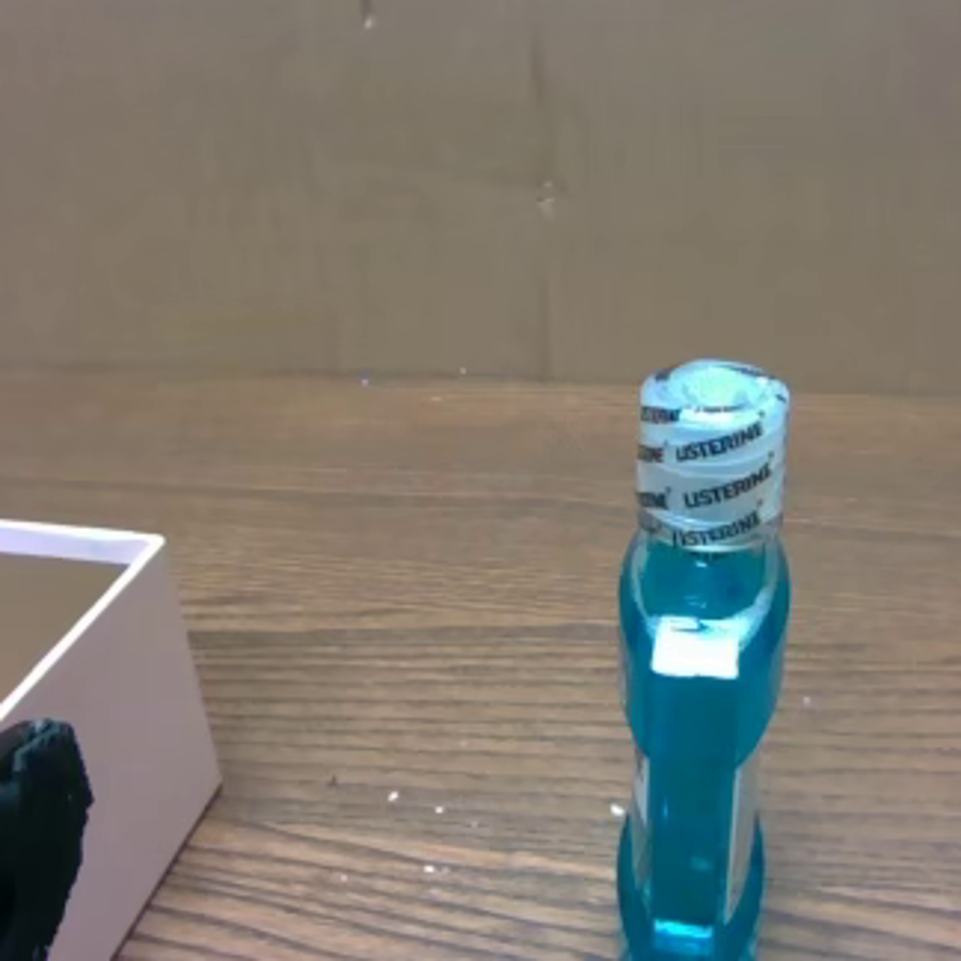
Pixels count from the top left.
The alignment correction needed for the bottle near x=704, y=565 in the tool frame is 4 cm to the right and 4 cm down.
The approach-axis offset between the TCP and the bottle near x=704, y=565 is 10 cm.
